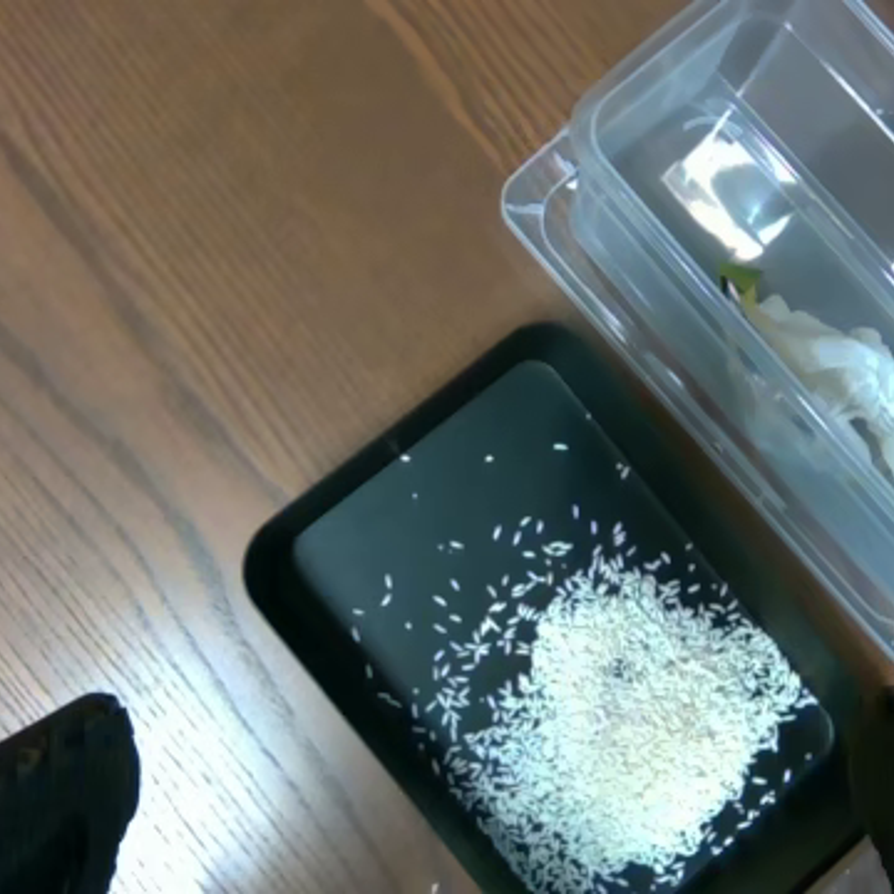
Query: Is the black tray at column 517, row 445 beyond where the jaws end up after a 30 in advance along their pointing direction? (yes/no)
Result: no
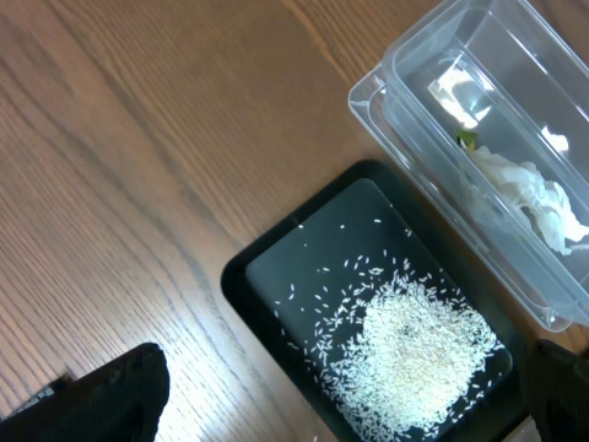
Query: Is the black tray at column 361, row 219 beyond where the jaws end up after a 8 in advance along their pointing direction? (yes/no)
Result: yes
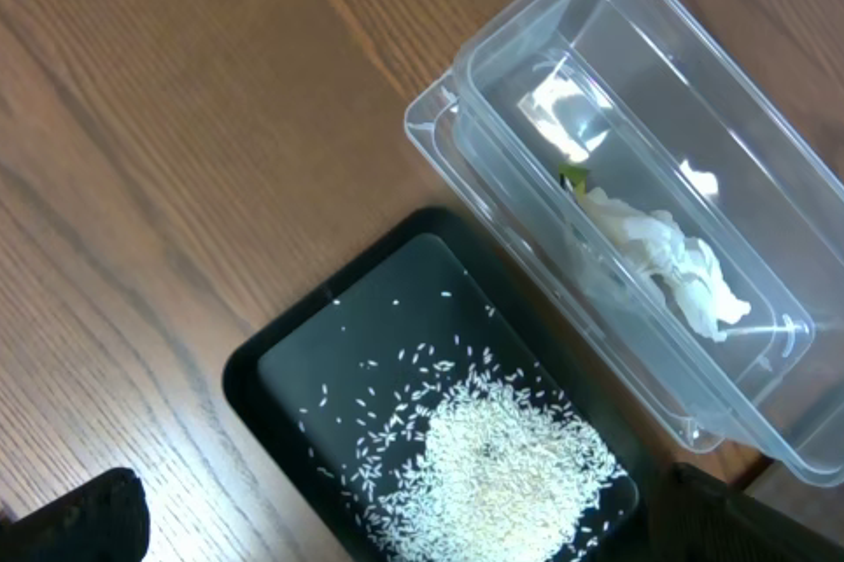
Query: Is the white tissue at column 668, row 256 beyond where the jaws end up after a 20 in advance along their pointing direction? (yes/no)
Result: no
